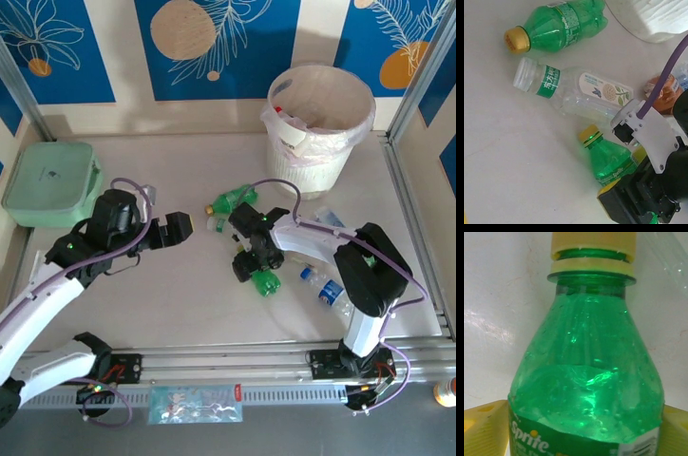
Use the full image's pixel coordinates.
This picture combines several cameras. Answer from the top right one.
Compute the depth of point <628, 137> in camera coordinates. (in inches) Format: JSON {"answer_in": 10.8}
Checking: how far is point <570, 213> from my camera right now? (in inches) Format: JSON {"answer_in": 13.2}
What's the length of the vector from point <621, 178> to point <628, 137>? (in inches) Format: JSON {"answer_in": 1.9}
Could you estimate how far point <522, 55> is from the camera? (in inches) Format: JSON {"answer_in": 14.1}
